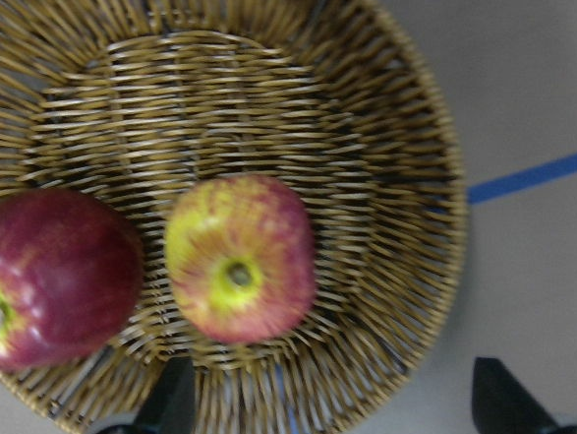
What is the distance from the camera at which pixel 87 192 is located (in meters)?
0.249

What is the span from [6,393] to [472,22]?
34.8 cm

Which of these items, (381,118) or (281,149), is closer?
(381,118)

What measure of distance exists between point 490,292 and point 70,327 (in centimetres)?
22.0

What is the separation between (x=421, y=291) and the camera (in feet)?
0.736

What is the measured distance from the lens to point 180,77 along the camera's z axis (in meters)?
0.232

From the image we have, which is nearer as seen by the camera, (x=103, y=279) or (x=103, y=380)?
(x=103, y=279)

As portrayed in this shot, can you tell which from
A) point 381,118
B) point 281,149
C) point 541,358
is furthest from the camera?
point 541,358

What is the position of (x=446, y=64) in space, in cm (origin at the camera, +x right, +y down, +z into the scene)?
(8.1, -7.8, 23.6)

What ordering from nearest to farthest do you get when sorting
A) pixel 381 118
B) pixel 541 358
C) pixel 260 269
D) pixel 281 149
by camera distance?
pixel 260 269 → pixel 381 118 → pixel 281 149 → pixel 541 358

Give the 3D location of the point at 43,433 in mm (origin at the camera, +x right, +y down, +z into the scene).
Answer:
(-158, 140, 295)

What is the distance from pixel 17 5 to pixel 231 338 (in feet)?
0.576

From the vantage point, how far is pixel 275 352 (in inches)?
10.44

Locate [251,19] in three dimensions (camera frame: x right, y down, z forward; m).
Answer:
(-0.018, -0.093, 0.217)

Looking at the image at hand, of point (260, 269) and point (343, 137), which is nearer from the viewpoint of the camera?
point (260, 269)

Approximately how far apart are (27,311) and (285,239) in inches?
4.29

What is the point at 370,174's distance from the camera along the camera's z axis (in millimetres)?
238

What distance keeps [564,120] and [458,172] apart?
84 millimetres

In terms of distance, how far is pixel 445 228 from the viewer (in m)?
0.215

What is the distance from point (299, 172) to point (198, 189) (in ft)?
0.201

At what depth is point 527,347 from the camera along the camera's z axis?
0.271m

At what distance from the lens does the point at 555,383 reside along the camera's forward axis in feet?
0.904

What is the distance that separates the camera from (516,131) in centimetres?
24.3
